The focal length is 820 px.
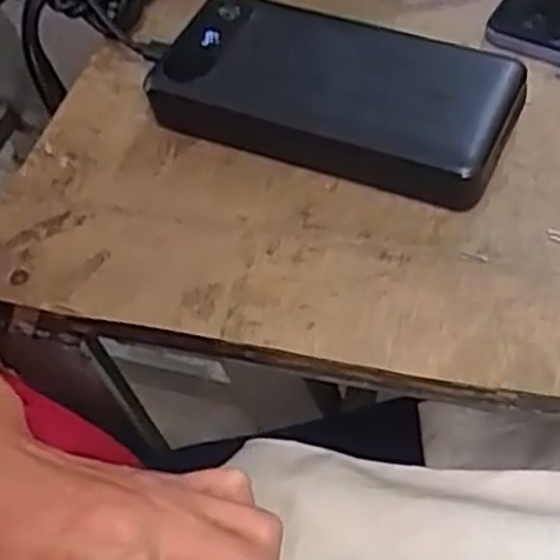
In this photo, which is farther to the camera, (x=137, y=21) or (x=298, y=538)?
(x=137, y=21)

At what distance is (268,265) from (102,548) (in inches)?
5.18

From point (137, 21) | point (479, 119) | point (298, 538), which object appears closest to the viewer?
point (298, 538)

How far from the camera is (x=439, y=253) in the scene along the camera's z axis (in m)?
0.324

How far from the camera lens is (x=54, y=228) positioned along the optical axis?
0.362m

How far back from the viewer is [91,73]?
0.419 meters

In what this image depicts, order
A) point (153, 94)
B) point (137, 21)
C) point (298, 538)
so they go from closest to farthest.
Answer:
point (298, 538) → point (153, 94) → point (137, 21)

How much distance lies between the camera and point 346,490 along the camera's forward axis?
31.2 centimetres

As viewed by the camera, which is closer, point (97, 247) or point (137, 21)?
point (97, 247)

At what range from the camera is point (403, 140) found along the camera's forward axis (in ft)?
1.096

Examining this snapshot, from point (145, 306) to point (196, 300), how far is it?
20mm

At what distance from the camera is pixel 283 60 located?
0.370 m

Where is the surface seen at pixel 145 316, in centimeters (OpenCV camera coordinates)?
(-5.2, 1.5, 32.9)

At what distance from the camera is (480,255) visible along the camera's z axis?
0.319 m

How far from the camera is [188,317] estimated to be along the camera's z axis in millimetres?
323

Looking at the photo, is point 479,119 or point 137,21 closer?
point 479,119

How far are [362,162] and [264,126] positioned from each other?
0.147 feet

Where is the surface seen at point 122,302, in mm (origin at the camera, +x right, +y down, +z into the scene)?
(-62, 10, 337)

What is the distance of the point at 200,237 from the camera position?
1.139 ft

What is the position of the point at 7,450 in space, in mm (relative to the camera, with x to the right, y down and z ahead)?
(-88, 56, 281)

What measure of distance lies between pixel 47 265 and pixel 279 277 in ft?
0.320

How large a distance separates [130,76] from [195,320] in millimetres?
148

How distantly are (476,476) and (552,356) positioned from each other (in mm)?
61
